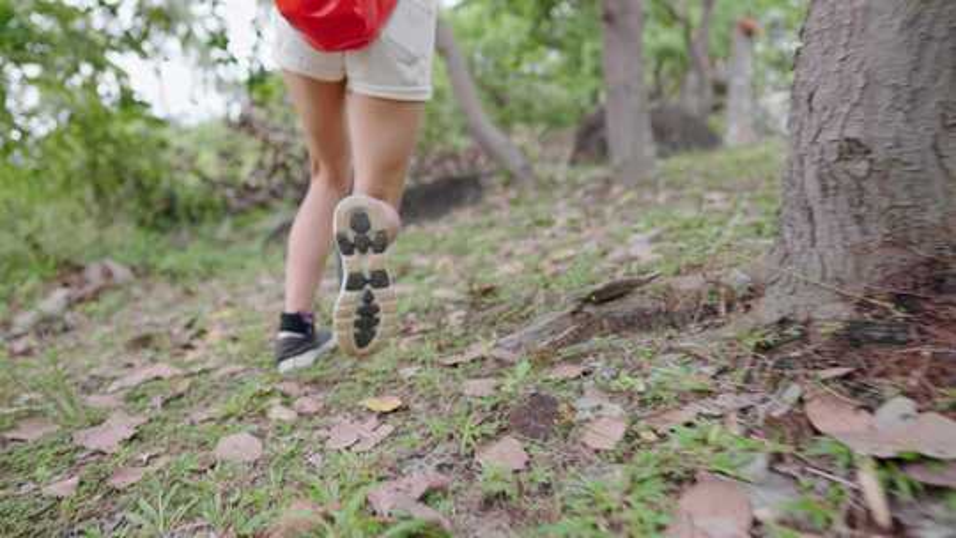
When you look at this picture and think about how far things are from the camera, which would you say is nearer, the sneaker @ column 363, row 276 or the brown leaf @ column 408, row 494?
the brown leaf
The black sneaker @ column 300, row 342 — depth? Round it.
approx. 1.7 metres
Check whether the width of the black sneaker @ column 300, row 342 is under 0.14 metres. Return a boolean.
true
